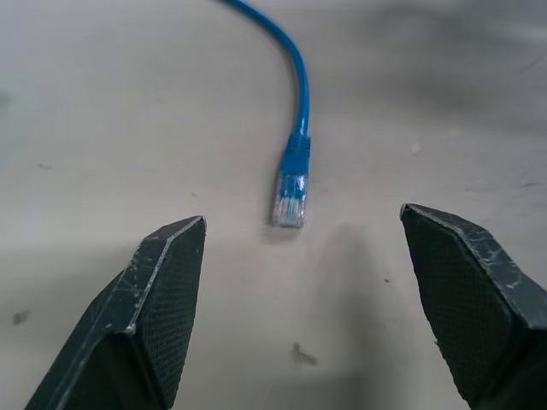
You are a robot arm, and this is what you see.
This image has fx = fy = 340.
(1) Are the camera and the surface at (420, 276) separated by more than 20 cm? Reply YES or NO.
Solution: NO
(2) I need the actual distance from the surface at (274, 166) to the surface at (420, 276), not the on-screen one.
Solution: Approximately 6.5 cm
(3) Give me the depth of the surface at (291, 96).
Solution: Approximately 14.3 cm
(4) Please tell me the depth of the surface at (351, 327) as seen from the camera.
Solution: Approximately 10.3 cm
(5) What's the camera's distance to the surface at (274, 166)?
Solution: Approximately 13.0 cm
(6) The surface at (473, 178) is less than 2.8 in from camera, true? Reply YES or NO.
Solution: NO
